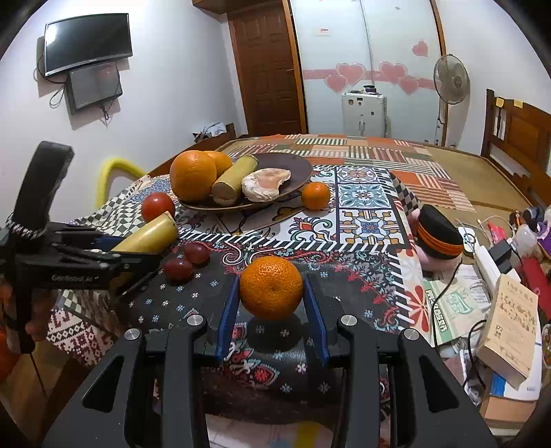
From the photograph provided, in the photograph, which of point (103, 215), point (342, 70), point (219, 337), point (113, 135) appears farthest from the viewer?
point (342, 70)

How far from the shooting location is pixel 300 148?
103.9 cm

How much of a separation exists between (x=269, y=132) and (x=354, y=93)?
1.528 meters

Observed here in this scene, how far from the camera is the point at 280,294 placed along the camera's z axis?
0.348 ft

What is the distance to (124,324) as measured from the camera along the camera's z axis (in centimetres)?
14.4

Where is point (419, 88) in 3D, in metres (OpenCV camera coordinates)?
(1.415, -1.324, 1.286)

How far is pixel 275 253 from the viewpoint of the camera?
192 mm

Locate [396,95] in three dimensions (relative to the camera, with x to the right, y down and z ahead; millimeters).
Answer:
(1201, -1250, 1443)

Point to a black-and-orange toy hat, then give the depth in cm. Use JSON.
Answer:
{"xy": [437, 236], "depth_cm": 29.1}

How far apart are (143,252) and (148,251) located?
11mm

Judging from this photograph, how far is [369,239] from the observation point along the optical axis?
187 millimetres

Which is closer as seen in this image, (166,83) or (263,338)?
(263,338)

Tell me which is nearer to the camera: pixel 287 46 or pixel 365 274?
pixel 365 274

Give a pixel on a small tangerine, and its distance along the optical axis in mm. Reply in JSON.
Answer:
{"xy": [271, 288], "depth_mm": 107}

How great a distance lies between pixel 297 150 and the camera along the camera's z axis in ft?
3.329

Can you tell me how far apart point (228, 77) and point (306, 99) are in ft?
4.089

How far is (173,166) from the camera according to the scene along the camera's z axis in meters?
0.235

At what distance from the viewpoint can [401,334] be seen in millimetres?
63

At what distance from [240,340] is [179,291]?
0.073 meters
